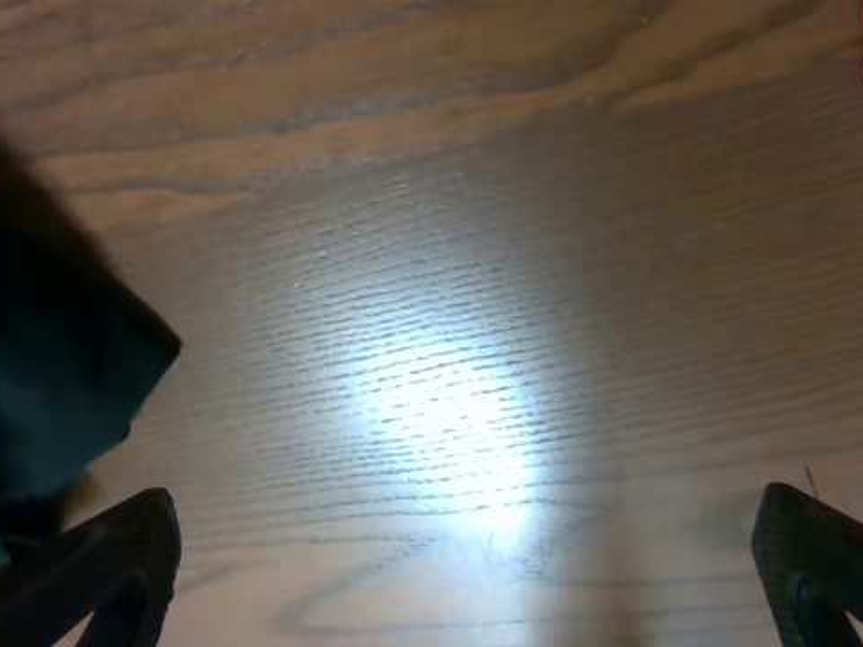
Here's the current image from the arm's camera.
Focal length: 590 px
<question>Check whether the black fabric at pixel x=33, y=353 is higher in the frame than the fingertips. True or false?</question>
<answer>True.</answer>
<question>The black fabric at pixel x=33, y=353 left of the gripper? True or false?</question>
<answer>True.</answer>
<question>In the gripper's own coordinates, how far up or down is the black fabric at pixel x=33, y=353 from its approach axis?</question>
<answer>Down 3.7 centimeters.</answer>
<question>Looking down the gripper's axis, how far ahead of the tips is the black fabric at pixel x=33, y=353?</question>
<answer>About 13.2 centimeters.</answer>
